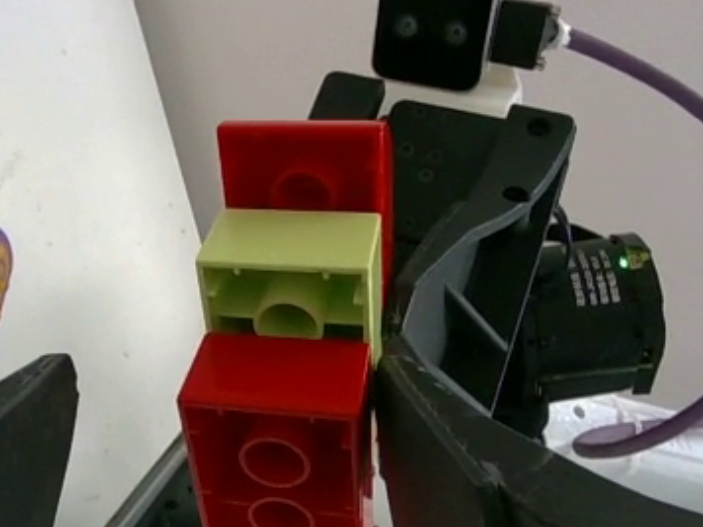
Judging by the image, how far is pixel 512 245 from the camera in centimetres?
23.8

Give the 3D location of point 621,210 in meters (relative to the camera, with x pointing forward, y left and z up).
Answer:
(0.757, -0.251, 0.049)

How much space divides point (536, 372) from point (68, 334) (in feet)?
0.969

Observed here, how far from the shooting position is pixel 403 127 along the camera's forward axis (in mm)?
266

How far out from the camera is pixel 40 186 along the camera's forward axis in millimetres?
479

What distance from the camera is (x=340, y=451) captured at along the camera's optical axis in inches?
5.12

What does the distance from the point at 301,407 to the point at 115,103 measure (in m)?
0.550

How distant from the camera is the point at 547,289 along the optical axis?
0.314 m

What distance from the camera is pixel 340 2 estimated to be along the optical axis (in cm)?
73.4

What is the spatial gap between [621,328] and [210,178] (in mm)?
536

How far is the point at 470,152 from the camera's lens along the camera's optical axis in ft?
0.854

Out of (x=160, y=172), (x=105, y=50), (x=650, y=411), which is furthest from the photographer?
(x=160, y=172)

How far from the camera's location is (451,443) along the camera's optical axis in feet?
0.332

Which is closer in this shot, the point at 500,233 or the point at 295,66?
the point at 500,233

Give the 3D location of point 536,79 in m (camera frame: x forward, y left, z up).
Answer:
(0.739, -0.168, 0.169)

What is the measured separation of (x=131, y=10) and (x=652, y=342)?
56.5cm

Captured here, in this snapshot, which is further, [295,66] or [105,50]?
[295,66]

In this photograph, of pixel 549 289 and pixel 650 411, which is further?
pixel 650 411

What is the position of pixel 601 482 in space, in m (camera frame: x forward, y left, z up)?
(0.090, -0.028, -0.025)

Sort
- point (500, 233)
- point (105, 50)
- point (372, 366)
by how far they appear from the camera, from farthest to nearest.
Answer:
point (105, 50), point (500, 233), point (372, 366)

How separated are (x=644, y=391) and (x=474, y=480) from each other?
279 mm

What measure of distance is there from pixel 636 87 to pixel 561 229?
461 millimetres

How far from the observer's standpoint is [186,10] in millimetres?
750
